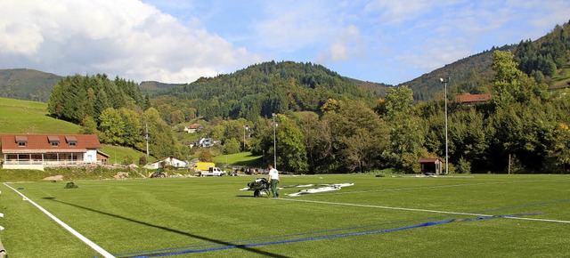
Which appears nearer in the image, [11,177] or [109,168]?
[11,177]

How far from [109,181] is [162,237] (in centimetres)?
5065

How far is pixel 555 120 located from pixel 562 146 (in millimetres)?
6623

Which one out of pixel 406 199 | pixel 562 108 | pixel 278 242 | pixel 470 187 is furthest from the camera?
pixel 562 108

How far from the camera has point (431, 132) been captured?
74062mm

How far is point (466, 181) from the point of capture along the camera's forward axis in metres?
34.0

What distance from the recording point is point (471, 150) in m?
66.4

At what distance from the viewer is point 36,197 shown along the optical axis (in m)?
28.3

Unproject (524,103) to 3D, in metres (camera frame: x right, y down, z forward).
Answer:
(37.74, -4.01, 69.62)

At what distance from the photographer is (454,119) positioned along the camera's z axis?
7500cm

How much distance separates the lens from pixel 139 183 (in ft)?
159

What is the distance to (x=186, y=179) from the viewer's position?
63469 millimetres

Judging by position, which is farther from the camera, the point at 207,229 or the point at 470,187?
the point at 470,187

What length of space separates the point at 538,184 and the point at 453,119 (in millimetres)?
50767

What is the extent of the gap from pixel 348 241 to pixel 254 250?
2103mm

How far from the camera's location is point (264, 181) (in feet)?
80.4

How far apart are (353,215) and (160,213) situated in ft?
23.7

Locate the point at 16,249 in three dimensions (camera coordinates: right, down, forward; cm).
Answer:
(-597, 268, 981)

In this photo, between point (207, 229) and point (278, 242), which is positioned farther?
point (207, 229)

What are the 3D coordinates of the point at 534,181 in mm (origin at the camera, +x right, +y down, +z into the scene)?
(17013, 3609, 30047)

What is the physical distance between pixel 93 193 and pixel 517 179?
32110 mm

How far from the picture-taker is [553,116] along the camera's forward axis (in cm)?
5944

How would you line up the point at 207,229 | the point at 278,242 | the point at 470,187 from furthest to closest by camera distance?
1. the point at 470,187
2. the point at 207,229
3. the point at 278,242
